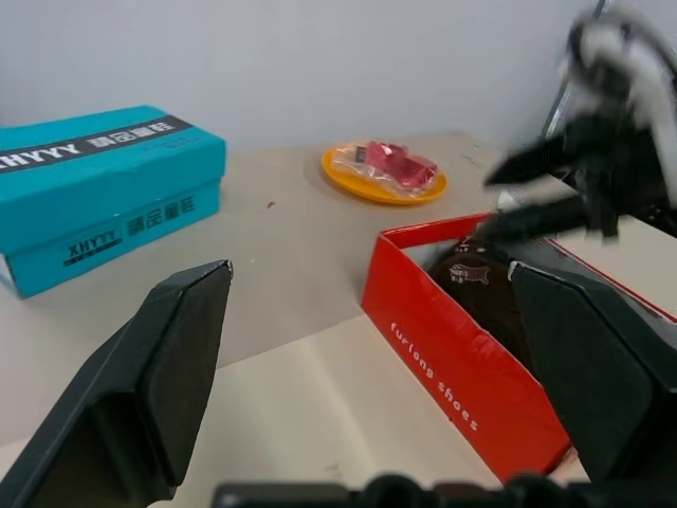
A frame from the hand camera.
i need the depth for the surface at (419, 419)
Somewhere near 308 mm.
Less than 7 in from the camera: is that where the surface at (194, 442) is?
yes
